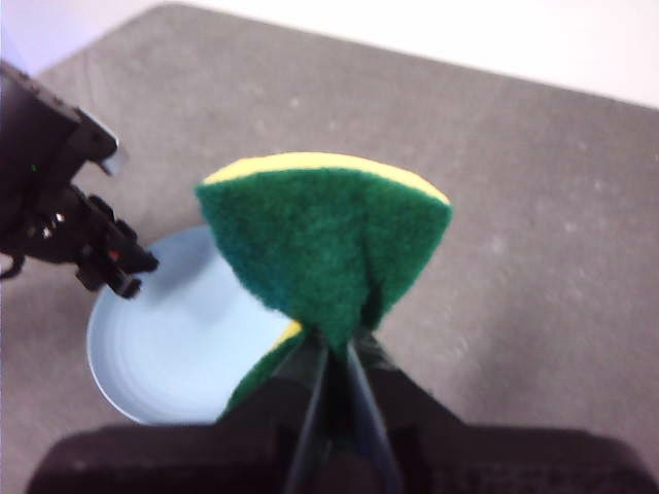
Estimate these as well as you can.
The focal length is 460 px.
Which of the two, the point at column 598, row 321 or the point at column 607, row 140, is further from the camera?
the point at column 607, row 140
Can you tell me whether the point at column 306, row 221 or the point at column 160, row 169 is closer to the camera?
the point at column 306, row 221
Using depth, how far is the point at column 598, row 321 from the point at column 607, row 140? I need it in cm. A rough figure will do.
roughly 29 centimetres
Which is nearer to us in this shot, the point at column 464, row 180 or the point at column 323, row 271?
the point at column 323, row 271
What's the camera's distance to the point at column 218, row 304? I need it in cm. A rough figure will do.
roughly 47 centimetres
